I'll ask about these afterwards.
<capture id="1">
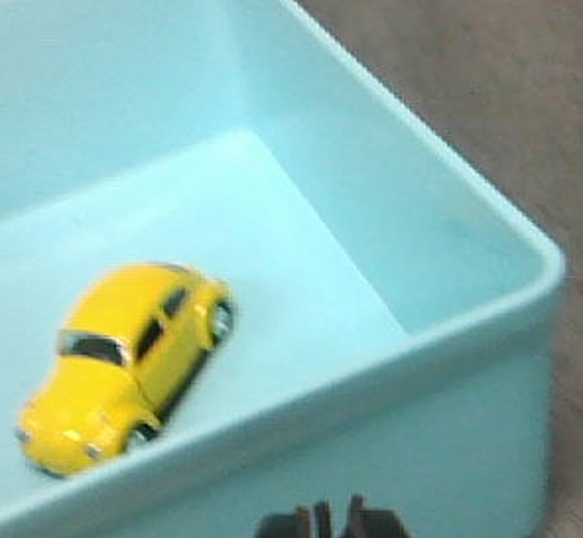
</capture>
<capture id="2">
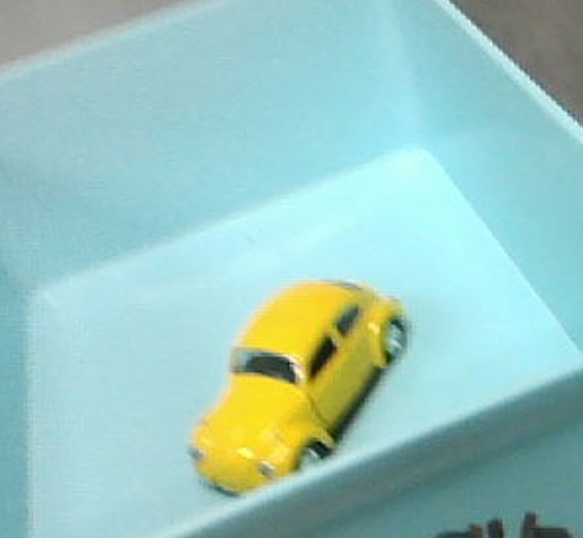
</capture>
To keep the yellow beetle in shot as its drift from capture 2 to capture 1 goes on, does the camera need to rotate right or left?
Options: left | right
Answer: left
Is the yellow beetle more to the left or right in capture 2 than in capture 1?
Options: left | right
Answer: right
